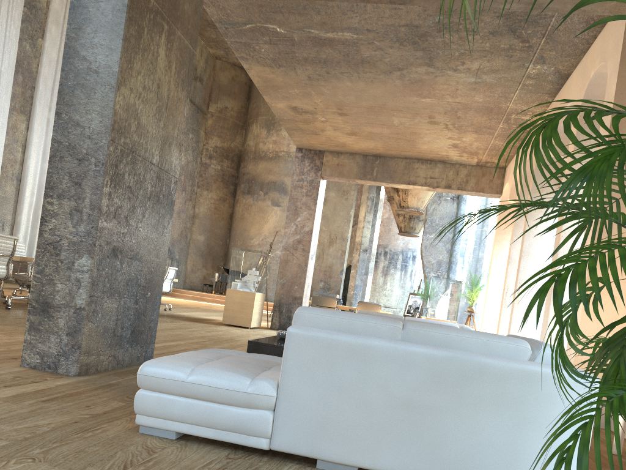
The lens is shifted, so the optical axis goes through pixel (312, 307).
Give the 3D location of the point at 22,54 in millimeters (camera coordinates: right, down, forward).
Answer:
(-7586, -6594, 14019)

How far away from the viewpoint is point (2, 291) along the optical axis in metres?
9.21

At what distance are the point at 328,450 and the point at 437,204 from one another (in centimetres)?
1569

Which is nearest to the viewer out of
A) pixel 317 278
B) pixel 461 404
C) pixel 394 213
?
pixel 461 404

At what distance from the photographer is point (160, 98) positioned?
4.24 metres

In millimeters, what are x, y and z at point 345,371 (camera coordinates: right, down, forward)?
(144, 284, 2405)

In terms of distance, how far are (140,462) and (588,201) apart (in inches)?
72.9

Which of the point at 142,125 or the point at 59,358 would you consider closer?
the point at 59,358

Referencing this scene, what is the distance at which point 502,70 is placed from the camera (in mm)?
6561

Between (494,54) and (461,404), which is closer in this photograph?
(461,404)

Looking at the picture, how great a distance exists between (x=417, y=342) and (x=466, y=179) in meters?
9.04

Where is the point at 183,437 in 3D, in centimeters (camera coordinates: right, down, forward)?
(-63, 63, 261)

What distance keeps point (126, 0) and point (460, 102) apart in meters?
5.36

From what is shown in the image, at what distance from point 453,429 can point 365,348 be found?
0.51 metres

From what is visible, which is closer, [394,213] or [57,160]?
[57,160]

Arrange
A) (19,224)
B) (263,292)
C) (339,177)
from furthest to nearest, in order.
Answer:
(263,292) > (19,224) > (339,177)

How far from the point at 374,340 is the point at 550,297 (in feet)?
13.7

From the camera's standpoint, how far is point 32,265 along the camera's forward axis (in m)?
7.96

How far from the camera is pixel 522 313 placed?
7796 mm

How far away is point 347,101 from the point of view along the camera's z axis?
831 cm

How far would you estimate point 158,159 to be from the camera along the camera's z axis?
4.35 m

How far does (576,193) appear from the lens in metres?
1.36

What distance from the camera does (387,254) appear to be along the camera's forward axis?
955 inches
